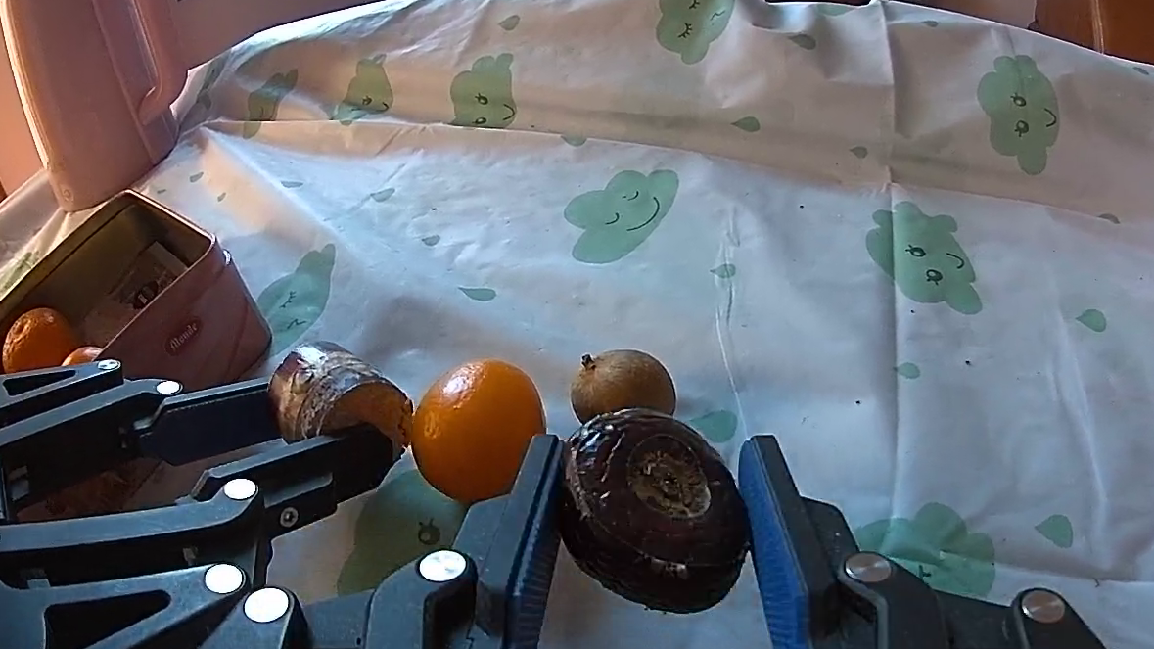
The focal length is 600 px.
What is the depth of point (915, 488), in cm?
14.1
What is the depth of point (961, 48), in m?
0.258
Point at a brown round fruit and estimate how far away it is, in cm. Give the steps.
Location: (618, 379)
Opposite edges: (571, 387), (671, 380)
Size in the image = √((671 − 571)² + (387 − 380)²) = 100 px
Real size ≈ 2.7 cm
Distance from the camera = focal length × real size ÷ size in the image = 600 × 2.7 ÷ 100 = 16.2 cm
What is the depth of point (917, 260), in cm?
21.3
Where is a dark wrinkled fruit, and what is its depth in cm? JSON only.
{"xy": [650, 516], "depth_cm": 9.9}
